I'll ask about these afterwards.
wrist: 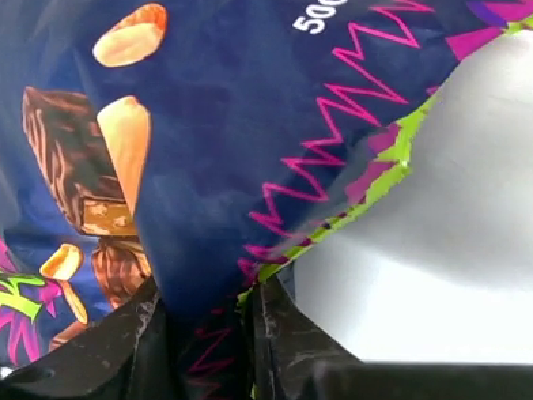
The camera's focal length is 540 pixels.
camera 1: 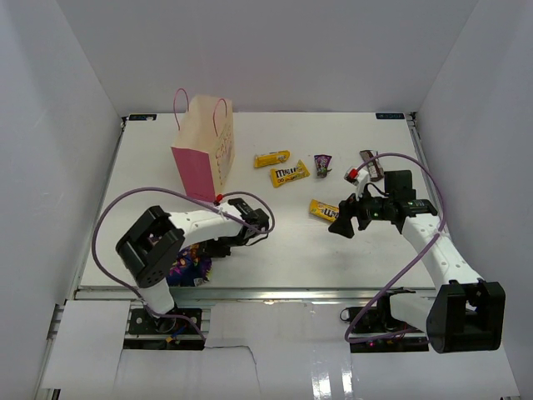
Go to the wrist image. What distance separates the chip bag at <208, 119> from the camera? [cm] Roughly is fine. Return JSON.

{"answer_cm": 12}

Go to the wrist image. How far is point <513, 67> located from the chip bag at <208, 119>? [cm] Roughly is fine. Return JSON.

{"answer_cm": 7}

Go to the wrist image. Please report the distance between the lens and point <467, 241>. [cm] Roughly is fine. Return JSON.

{"answer_cm": 15}

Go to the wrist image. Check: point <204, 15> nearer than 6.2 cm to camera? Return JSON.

{"answer": false}

